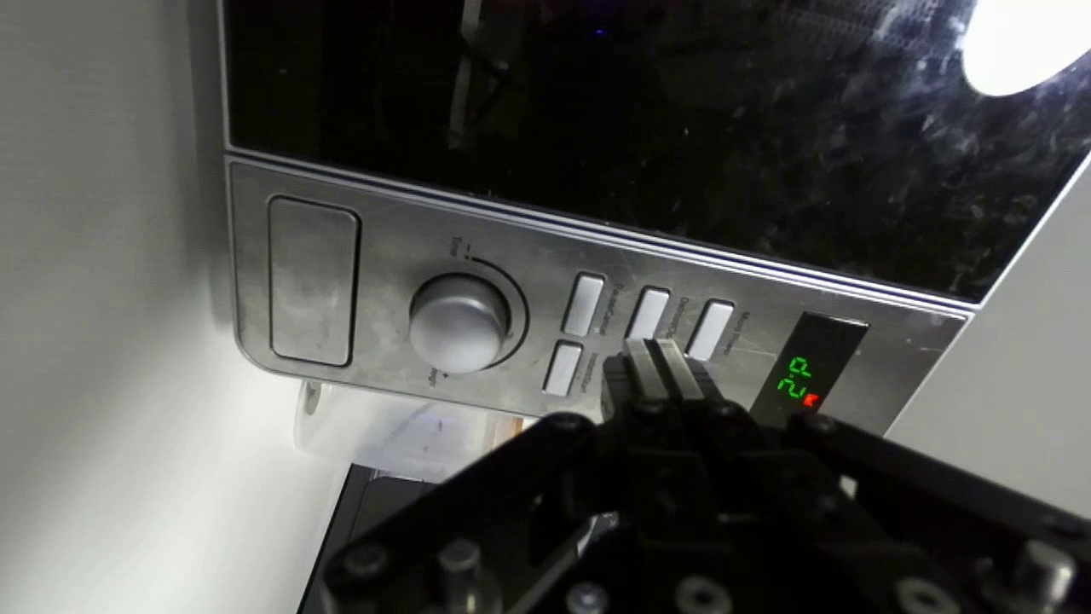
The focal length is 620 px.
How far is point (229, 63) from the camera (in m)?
0.17
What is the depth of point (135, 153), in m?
0.16
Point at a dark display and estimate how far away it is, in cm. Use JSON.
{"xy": [805, 366], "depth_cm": 21.7}
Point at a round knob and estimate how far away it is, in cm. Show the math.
Pixel: (458, 323)
Edges: (409, 324), (509, 324)
Size in pixels = 509 − 409 = 100 px
Real size ≈ 3.1 cm
Depth = focal length × real size / size in pixels = 620 × 3.1 / 100 = 19.2 cm
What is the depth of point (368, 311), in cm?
20.6
